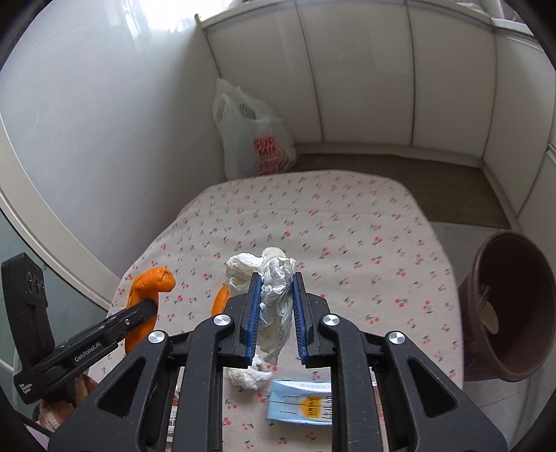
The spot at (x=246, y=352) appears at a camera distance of 6.5 centimeters.
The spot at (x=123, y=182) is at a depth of 46.7 centimeters.
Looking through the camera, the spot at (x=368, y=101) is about 68.1 centimeters away.
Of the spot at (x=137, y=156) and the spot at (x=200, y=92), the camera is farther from the spot at (x=200, y=92).
